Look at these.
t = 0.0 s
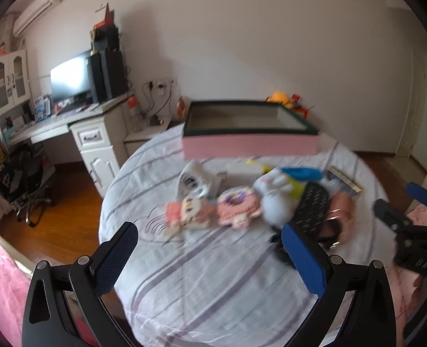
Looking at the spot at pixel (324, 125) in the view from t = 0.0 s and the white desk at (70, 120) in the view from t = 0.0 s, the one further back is the spot at pixel (324, 125) in the view from t = 0.0 s.
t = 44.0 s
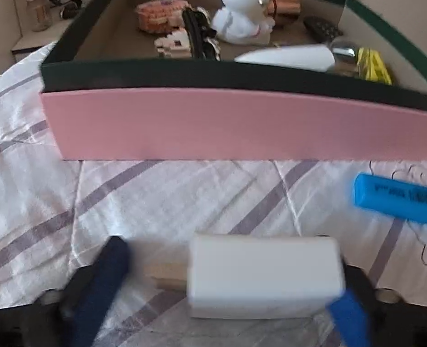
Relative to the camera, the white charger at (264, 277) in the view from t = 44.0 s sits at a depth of 0.078 metres.
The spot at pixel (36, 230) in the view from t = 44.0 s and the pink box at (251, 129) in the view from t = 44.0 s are 0.113 metres apart.
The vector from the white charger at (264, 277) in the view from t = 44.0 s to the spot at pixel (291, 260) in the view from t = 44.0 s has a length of 0.011 metres.
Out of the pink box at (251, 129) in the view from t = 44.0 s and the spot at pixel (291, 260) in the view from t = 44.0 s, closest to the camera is the spot at pixel (291, 260) in the view from t = 44.0 s.
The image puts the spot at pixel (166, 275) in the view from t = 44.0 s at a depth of 0.102 metres.
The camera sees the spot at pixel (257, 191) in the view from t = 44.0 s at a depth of 0.139 metres.
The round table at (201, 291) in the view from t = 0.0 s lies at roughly 0.130 metres from the camera.
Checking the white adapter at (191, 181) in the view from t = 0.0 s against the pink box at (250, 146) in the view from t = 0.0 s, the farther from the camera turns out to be the pink box.
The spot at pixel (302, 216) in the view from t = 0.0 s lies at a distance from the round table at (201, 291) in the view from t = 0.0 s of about 0.141 metres.
